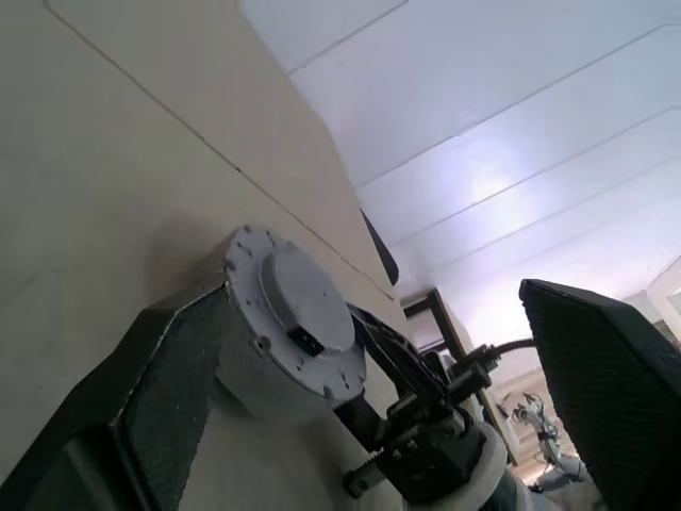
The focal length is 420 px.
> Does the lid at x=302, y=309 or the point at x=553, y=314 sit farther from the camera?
The lid at x=302, y=309.
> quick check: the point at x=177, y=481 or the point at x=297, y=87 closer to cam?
The point at x=177, y=481.
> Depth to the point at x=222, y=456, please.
6.4 inches.
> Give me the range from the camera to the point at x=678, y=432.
2.3 inches.
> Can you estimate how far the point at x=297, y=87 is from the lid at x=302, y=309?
25.8 inches.
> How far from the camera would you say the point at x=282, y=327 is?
6.7 inches.
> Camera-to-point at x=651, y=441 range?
2.4 inches.
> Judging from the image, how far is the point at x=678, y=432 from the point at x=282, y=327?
5.3 inches.
